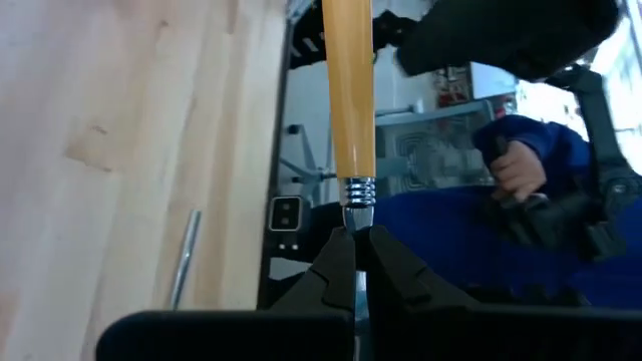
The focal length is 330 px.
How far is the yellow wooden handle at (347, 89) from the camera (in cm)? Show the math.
Physical size: about 1.5 cm
Endpoints: (329, 90), (373, 88)
Size in the image = sqrt((373 - 329)^2 + (90 - 88)^2) = 44 px
Distance from the camera = focal length * physical size / size in the image = 330 * 1.5 / 44 = 11.2 cm
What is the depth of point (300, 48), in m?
0.718
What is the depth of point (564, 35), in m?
0.133
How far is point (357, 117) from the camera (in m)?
0.105
